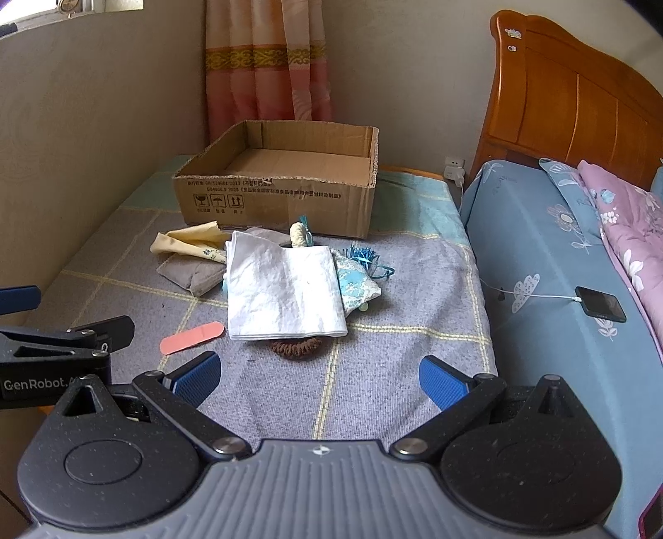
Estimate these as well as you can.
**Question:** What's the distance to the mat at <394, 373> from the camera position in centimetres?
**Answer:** 25.1

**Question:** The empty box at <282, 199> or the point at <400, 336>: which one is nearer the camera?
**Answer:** point at <400, 336>

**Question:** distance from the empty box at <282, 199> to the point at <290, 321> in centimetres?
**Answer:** 15.7

